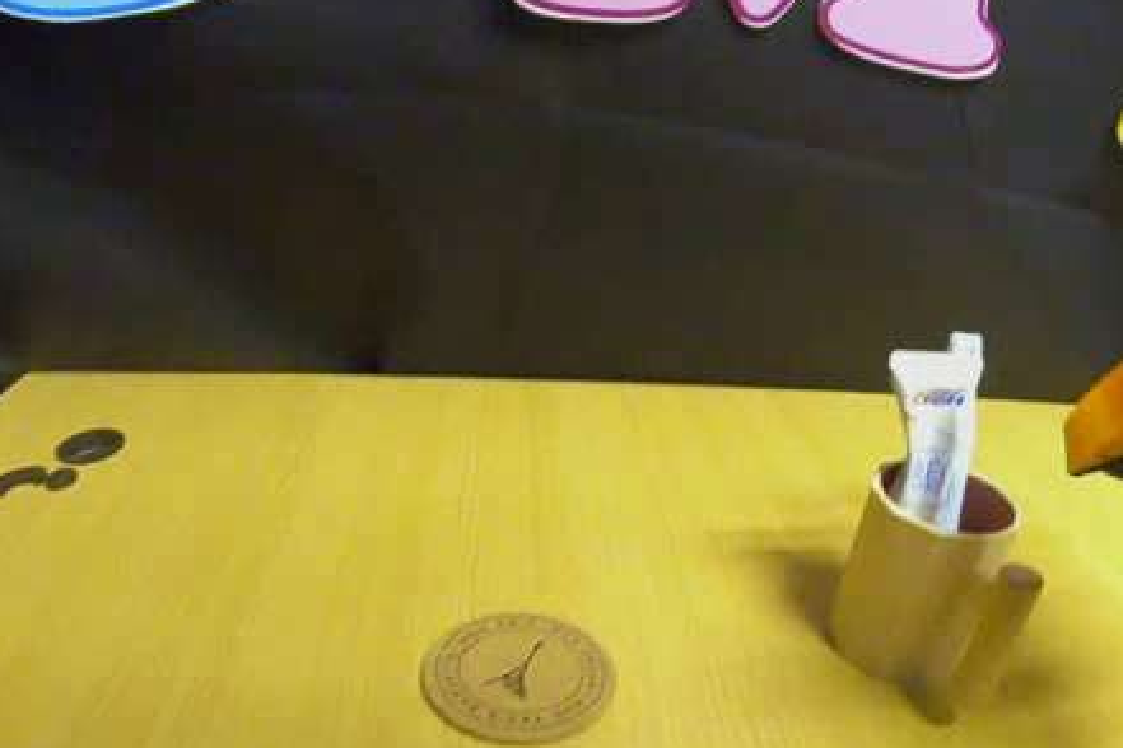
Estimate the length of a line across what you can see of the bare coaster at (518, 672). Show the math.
Actual size ≈ 9.1 cm
Edge pixels: (421, 678), (614, 678)
Size in pixels = 614 - 421 = 193 px
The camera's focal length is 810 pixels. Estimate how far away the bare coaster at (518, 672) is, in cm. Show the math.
Depth = focal length * actual size / size in pixels = 810 * 9.1 / 193 = 38.2 cm
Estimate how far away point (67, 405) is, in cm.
52.5
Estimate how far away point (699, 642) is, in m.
0.40
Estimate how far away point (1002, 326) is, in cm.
66.3
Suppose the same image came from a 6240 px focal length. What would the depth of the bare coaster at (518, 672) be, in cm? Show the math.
Depth = focal length * actual size / size in pixels = 6240 * 9.1 / 193 = 294.2 cm
